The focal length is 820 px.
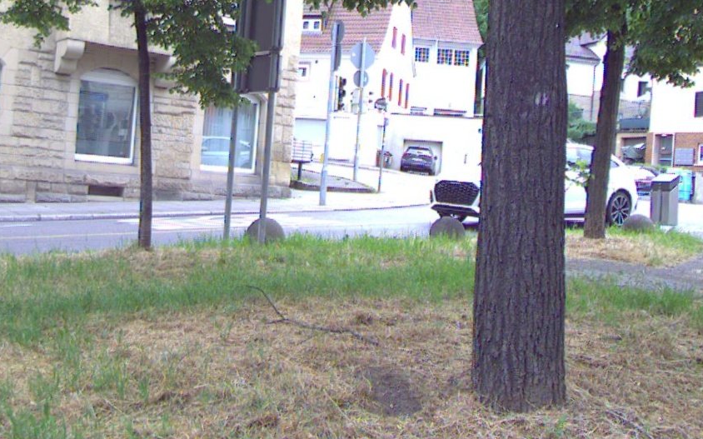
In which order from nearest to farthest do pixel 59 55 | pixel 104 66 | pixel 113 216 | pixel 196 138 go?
pixel 113 216 → pixel 59 55 → pixel 104 66 → pixel 196 138

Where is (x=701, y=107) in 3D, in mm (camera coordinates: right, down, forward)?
(20917, -6756, 54493)

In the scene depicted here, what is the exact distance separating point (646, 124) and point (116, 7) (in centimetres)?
5309

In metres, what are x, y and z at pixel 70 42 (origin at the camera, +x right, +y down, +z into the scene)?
(-6.07, -3.67, 16.87)

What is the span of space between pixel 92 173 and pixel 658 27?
38.9 ft

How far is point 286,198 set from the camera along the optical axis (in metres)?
19.7

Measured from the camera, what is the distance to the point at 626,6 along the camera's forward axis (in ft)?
39.9

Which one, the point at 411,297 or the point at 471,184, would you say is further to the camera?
the point at 411,297

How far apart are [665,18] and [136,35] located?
7.16 m

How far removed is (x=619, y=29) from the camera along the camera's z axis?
12.3 metres

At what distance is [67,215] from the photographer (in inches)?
590

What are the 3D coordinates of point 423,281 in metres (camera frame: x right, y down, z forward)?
(0.54, 0.47, 6.78)

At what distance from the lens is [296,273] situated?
21.4ft

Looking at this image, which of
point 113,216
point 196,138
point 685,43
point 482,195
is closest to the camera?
point 482,195

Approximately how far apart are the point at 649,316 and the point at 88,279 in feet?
13.6

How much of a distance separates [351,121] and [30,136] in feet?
102

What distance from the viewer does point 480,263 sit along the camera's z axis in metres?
4.22

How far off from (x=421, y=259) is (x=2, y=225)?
7645mm

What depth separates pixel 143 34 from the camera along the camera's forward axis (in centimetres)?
878

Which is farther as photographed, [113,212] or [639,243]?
[113,212]

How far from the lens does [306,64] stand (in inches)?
1888

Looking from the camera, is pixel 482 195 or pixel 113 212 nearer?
pixel 482 195

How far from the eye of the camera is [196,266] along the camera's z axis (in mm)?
7253
